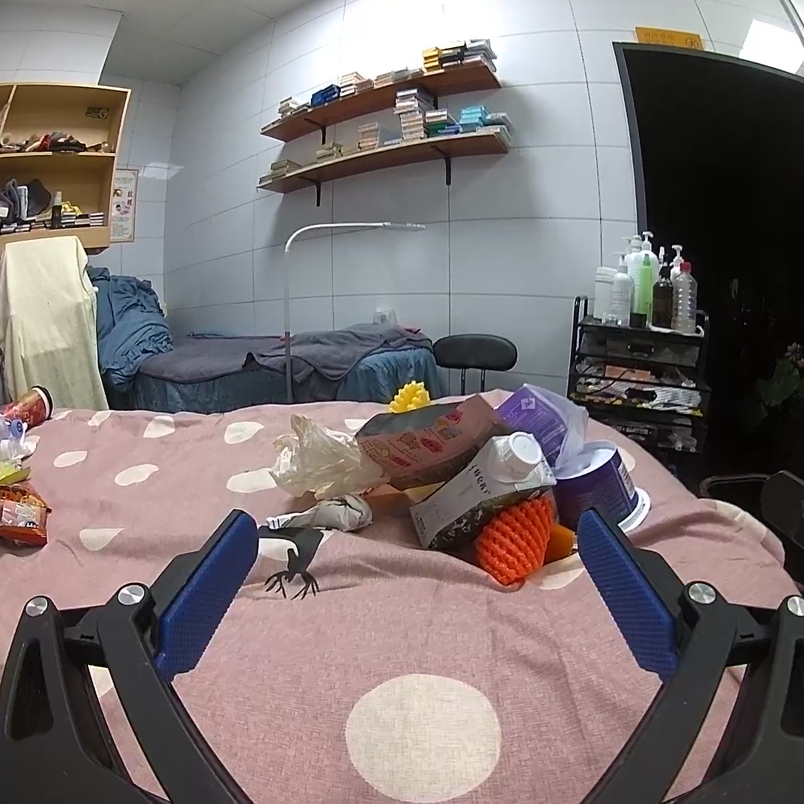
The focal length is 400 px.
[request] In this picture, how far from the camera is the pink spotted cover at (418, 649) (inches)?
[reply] 7.0 inches.
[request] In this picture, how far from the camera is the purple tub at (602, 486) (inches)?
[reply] 11.2 inches.
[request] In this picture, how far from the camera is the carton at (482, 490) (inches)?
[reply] 10.9 inches.
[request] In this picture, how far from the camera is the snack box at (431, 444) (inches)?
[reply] 11.5 inches.
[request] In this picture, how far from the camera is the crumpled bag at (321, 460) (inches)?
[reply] 11.4 inches.
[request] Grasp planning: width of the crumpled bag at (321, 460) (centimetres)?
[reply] 9.1 centimetres, roughly.
